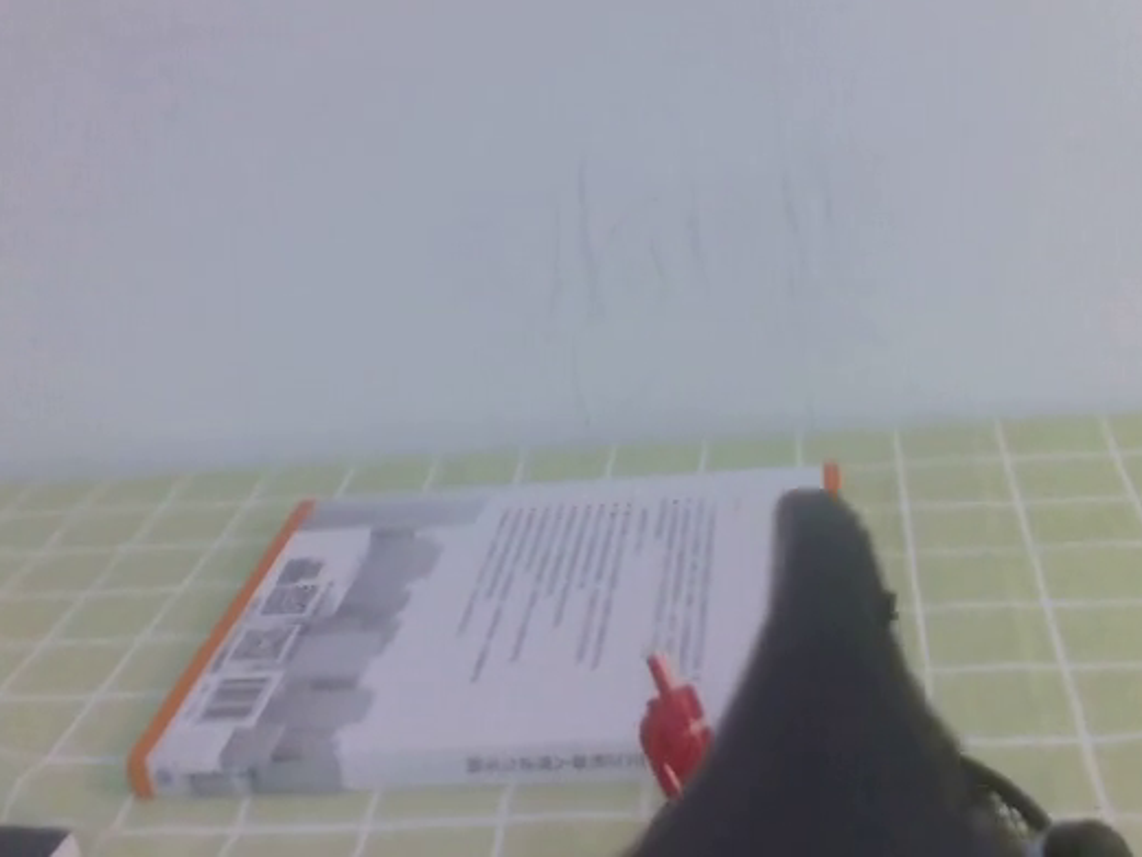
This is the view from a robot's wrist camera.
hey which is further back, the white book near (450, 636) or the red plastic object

The white book

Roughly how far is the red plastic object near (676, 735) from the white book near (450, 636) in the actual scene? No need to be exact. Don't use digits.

Twenty-five centimetres

